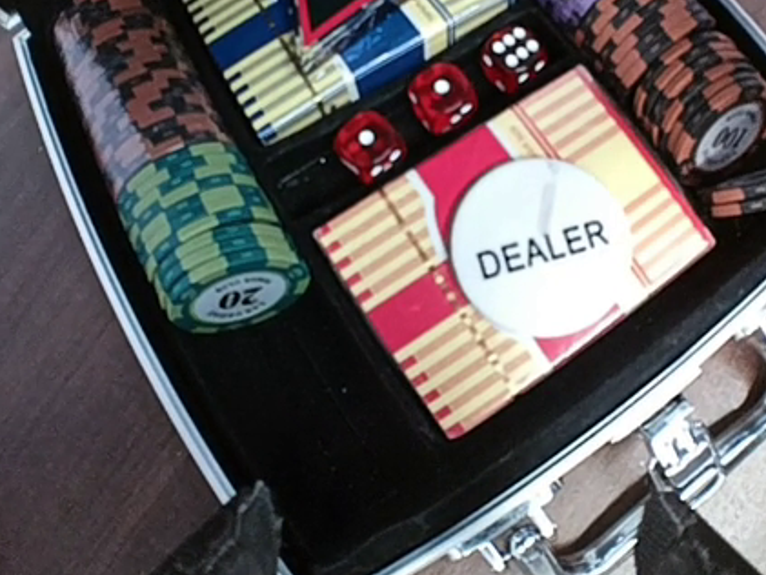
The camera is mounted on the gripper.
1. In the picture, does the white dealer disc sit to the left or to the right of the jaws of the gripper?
right
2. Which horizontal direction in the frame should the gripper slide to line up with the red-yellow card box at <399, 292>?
left
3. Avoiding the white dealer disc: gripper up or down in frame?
down
